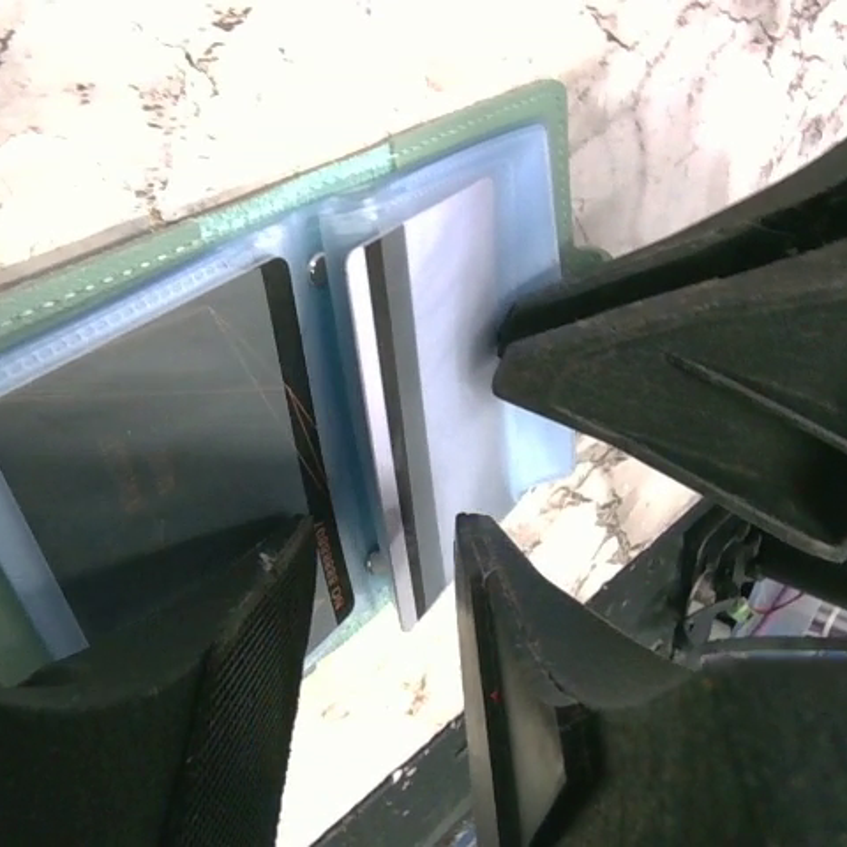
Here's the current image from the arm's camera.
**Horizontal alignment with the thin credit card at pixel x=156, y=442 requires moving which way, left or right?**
left

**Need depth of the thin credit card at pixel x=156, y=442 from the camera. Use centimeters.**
11.7 cm

